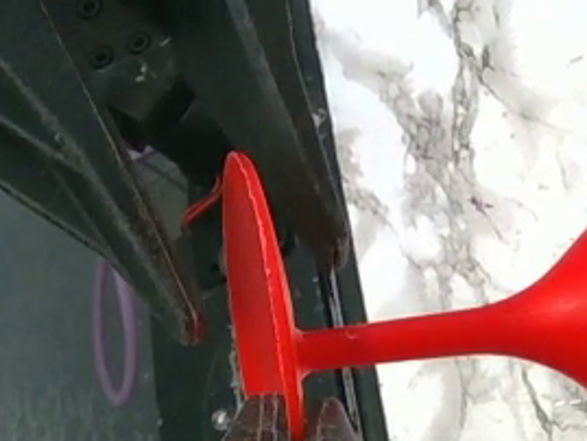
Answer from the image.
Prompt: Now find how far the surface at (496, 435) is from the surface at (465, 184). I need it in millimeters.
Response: 136 millimeters or so.

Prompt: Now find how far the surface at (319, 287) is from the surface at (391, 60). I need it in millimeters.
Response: 145 millimeters or so.

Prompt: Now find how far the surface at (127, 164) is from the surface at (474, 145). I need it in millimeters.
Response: 328 millimeters or so.

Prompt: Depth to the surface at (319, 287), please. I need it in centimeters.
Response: 48.5 centimeters from the camera.

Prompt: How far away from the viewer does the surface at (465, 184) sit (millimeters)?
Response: 452 millimeters.

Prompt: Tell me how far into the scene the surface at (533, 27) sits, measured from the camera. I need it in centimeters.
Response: About 46.8 centimeters.

